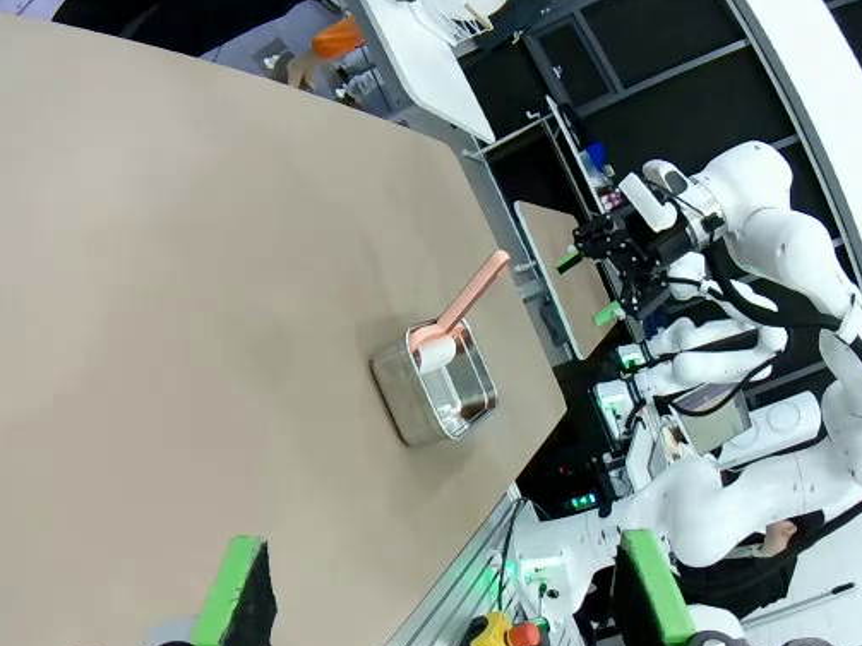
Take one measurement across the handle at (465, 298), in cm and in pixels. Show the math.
Physical span ≈ 10.7 cm
Endpoints: (442, 327), (505, 253)
Span in the image = √((505 - 442)² + (327 - 253)²) = 97 px
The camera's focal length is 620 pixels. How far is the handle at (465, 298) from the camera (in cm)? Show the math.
Depth = focal length · physical span / span in the image = 620 · 10.7 / 97 = 68.4 cm
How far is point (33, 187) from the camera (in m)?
0.344
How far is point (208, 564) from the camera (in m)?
0.377
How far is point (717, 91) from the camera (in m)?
3.479
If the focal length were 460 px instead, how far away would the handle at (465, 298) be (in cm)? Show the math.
Depth = focal length · physical span / span in the image = 460 · 10.7 / 97 = 50.7 cm
